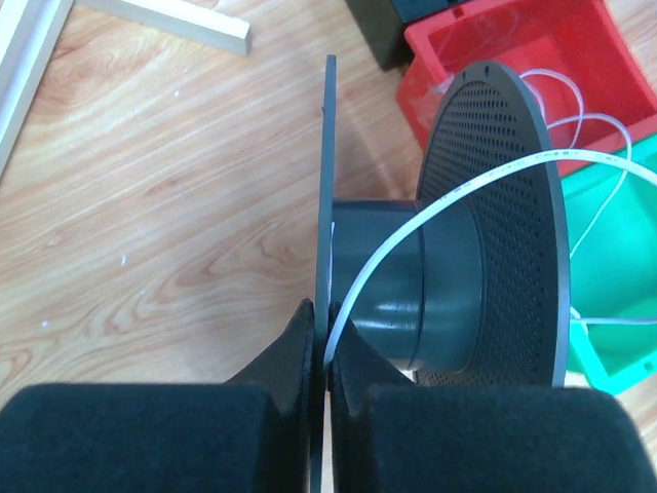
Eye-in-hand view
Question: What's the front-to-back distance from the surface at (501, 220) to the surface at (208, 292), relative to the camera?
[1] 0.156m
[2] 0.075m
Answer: 1

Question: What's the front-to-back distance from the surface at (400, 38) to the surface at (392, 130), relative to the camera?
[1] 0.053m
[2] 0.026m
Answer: 1

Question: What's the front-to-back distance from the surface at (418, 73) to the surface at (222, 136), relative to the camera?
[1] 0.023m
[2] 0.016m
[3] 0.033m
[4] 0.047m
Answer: 4

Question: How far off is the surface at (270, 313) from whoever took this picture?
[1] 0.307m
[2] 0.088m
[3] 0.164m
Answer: 1

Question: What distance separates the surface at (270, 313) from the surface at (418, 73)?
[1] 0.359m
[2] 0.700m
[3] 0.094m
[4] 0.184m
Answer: 4

